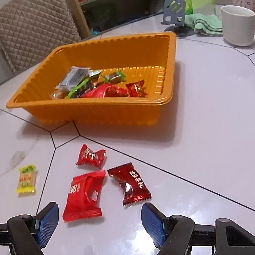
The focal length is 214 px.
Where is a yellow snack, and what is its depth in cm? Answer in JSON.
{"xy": [26, 179], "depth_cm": 29.9}
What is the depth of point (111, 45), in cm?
39.4
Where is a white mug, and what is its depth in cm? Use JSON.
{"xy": [237, 24], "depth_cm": 32.5}
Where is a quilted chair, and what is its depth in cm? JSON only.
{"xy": [34, 29], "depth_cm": 97.4}
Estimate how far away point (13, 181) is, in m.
0.32
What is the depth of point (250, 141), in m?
0.24
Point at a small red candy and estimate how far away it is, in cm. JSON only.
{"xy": [90, 155], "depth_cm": 28.1}
